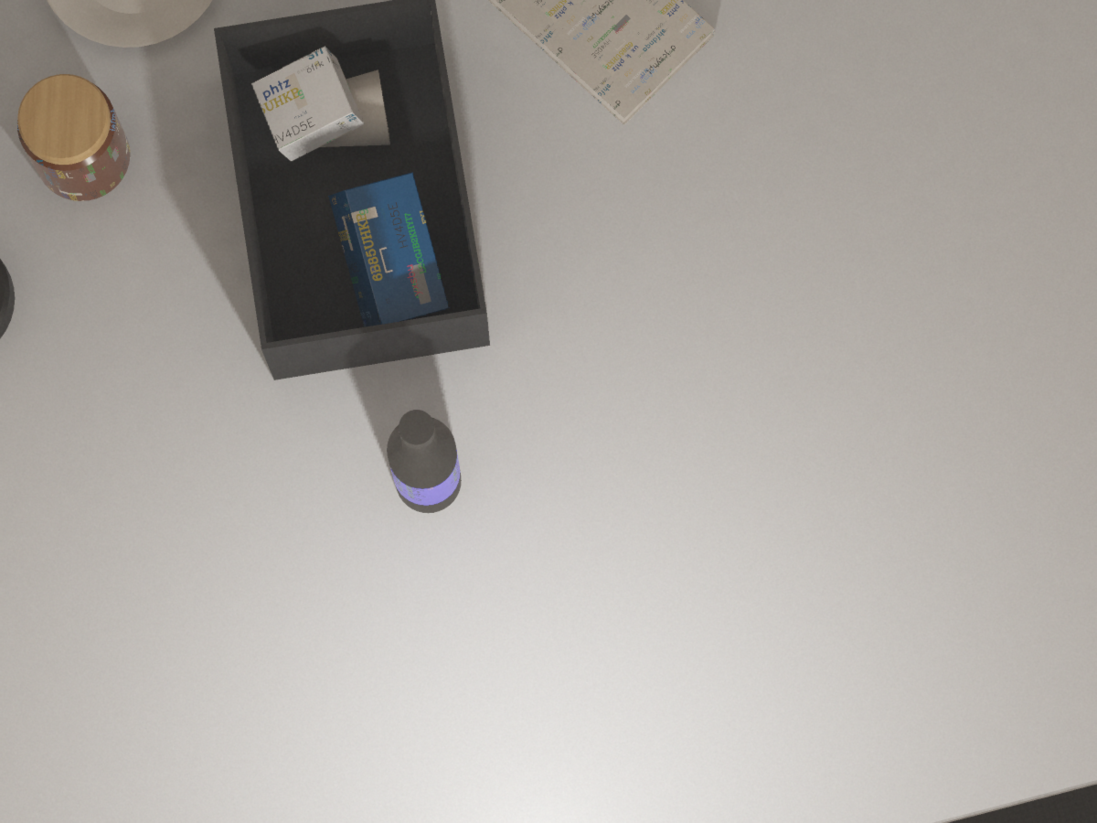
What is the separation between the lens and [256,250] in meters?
2.762

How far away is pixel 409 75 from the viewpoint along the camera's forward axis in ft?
9.378

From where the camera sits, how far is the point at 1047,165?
2840 millimetres

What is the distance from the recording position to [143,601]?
9.042 ft

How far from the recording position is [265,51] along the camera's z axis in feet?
9.226

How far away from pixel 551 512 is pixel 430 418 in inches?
10.03

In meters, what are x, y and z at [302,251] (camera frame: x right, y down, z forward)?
(-0.227, -0.148, 2.823)

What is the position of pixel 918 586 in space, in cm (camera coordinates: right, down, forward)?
(33.2, 15.7, 275.6)

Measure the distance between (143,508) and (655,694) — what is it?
492 millimetres

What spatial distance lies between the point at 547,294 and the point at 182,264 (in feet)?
1.107

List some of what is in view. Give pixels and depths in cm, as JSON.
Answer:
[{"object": "box", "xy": [388, 251], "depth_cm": 272.3}, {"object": "jar", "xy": [73, 137], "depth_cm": 272.3}]

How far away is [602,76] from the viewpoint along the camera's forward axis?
9.313ft

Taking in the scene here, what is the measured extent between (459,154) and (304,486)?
33.4cm

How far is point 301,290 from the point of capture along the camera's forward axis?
2814 millimetres

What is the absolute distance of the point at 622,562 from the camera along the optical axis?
2.762 m
